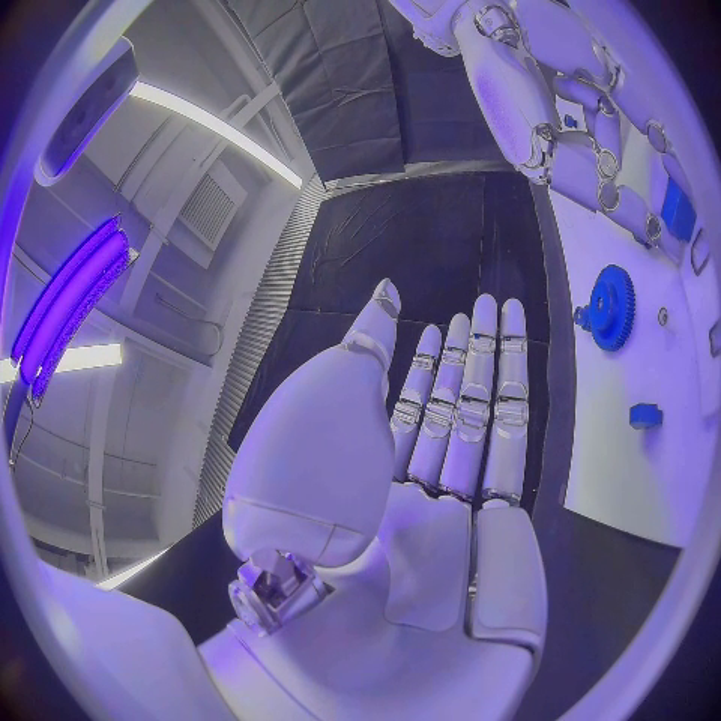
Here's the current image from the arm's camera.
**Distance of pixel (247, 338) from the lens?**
About 124 centimeters

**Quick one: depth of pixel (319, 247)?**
About 117 centimeters

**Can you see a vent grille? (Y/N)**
Y

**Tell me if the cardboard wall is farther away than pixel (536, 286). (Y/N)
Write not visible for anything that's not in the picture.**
not visible

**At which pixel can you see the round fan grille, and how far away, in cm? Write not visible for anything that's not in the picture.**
not visible

